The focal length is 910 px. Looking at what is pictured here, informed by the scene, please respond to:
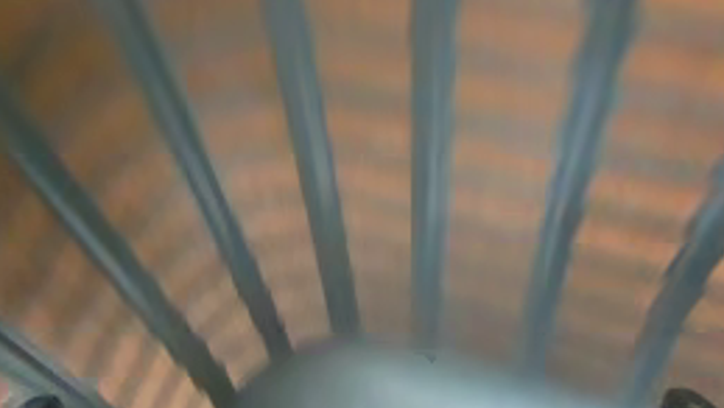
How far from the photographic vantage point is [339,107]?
21.7 centimetres

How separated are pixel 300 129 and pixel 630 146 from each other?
0.081m

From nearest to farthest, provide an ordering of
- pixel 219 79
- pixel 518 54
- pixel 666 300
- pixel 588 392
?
pixel 518 54, pixel 219 79, pixel 666 300, pixel 588 392

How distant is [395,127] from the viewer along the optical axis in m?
0.216

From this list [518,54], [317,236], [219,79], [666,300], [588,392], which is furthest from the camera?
[588,392]

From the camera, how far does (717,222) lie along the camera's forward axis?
206 millimetres

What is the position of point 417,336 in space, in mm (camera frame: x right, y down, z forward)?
(19, 45, 316)

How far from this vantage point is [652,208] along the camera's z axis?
210mm

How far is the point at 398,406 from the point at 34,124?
0.574 ft

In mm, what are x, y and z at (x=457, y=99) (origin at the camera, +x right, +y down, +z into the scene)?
(21, -23, 199)

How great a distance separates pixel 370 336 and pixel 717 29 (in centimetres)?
19.5

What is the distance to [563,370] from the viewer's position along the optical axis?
299 mm

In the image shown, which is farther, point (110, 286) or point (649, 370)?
point (649, 370)

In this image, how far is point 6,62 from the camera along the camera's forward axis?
179 millimetres

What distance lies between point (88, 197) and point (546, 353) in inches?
6.08

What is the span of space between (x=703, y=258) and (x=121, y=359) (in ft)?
0.503

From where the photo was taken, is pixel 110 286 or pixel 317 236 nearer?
pixel 110 286

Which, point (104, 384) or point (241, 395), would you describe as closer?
point (104, 384)

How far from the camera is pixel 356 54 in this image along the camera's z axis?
0.645 ft

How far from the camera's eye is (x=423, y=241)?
260mm

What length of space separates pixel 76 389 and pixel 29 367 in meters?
0.024

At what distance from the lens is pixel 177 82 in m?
0.214

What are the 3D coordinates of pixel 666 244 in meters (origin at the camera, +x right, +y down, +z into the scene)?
(0.074, 0.010, 0.220)
